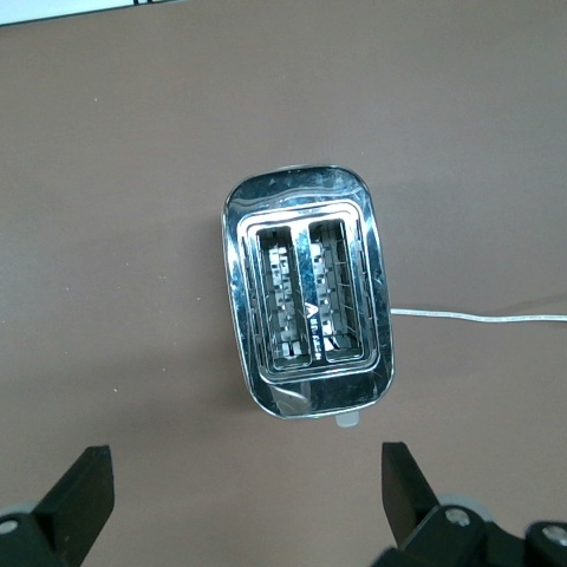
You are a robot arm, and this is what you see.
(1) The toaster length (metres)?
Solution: 0.247 m
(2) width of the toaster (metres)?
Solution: 0.156 m
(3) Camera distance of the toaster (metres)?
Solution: 0.449 m
